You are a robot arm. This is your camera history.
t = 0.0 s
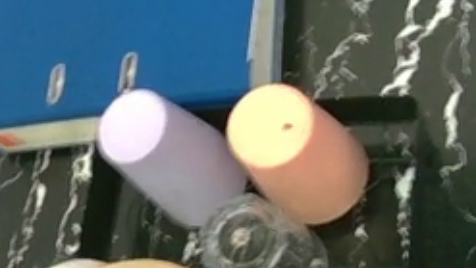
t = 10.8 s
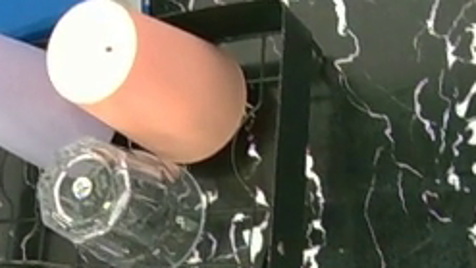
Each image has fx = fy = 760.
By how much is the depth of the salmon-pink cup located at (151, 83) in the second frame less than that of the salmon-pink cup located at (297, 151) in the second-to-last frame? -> 7.2 centimeters
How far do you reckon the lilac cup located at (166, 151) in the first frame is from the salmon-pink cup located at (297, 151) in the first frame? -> 10.5 centimeters
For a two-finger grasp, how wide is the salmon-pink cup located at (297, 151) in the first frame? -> 7.5 centimeters
